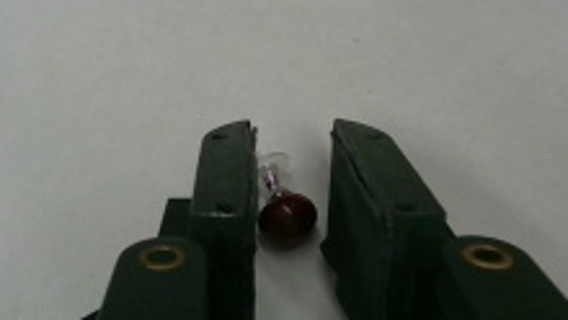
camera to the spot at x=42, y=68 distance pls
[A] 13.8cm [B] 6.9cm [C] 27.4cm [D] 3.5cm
A
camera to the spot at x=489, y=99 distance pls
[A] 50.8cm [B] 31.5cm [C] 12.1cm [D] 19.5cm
C
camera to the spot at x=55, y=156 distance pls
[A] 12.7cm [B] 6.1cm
A
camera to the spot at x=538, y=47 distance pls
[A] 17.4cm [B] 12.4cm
B
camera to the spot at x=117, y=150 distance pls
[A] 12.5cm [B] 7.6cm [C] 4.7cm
A
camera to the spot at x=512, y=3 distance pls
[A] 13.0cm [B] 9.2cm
A
